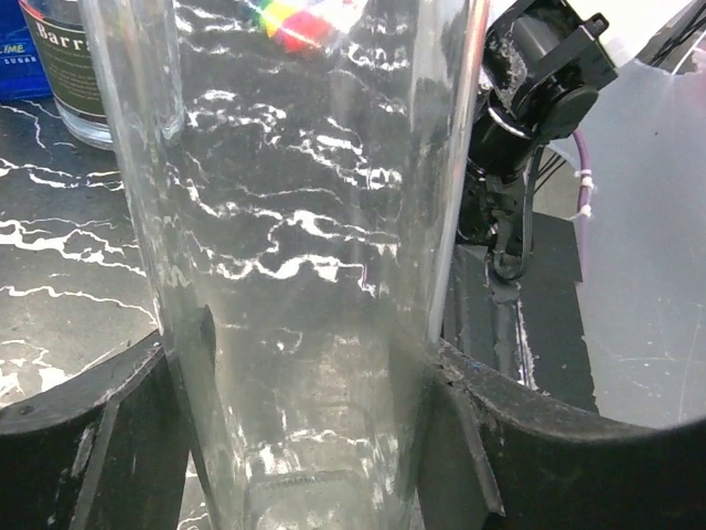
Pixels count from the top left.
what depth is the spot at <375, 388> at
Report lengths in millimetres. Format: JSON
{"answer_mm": 97}
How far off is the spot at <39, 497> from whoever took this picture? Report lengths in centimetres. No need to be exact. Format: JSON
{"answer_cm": 6}
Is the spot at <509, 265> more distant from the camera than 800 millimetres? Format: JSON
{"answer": false}
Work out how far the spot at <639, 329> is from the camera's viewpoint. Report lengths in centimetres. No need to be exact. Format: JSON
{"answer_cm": 41}
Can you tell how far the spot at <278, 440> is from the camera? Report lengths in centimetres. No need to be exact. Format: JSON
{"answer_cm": 10}
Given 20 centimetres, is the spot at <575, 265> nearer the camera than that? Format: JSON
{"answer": false}
